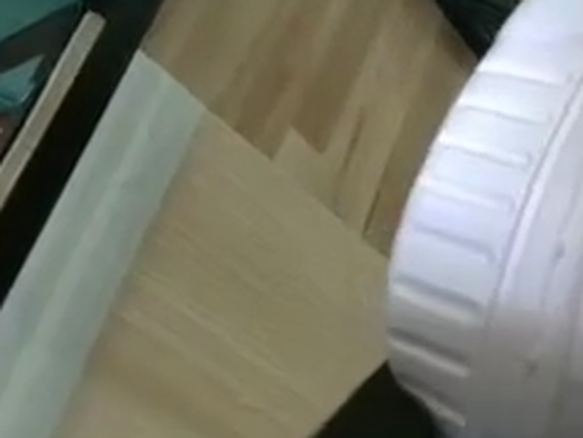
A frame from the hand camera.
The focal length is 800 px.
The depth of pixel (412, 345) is 8.1cm.
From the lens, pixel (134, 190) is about 26.5cm away.
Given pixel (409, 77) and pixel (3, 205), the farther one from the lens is pixel (409, 77).
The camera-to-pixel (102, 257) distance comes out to 25.6cm.
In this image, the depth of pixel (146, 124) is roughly 27.0cm.
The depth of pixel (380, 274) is 34.8cm.
